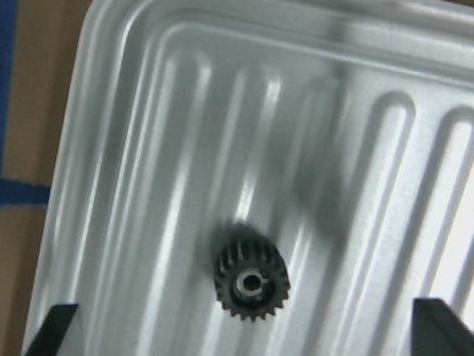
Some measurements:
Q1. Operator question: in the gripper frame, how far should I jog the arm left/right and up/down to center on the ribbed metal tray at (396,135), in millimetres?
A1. You'd move 44 millimetres to the right and 50 millimetres up.

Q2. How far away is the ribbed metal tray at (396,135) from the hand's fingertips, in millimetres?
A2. 68 millimetres in a straight line.

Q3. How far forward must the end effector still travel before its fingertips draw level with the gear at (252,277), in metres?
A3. Something like 0.007 metres.

